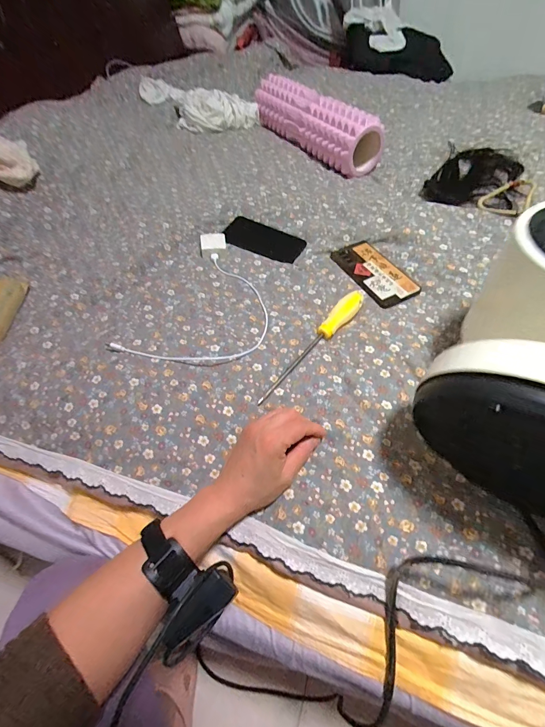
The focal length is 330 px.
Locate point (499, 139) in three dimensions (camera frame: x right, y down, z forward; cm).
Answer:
(57.7, -56.7, 84.3)

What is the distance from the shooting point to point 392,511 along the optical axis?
337 millimetres

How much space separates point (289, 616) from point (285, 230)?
61.3 cm

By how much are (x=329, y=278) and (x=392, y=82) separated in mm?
1124

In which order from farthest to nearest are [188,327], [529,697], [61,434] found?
[188,327] → [61,434] → [529,697]

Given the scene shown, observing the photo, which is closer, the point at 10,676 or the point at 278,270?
the point at 10,676

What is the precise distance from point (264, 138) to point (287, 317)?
675mm

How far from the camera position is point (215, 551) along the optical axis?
14.55 inches

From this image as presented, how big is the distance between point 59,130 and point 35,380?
24.66 inches

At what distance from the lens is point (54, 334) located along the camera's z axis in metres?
0.502

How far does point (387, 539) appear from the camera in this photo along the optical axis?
1.073 ft

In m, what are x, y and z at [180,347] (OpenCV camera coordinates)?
(-0.128, -0.023, 0.463)

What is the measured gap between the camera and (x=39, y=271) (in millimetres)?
591

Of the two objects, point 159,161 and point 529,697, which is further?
point 159,161

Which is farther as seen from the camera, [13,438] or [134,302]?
[134,302]

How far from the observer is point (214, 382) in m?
0.420

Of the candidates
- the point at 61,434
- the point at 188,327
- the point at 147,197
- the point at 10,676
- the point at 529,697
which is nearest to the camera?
the point at 10,676

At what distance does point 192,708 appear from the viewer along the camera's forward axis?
61.9 centimetres

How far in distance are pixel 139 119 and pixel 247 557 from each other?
1.105 m

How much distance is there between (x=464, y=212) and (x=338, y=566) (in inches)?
25.57

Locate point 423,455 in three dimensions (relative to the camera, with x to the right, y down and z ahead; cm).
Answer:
(17.1, 10.5, 37.8)

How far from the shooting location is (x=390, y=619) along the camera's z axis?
1.045ft

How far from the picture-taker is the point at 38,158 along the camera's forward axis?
66.6cm
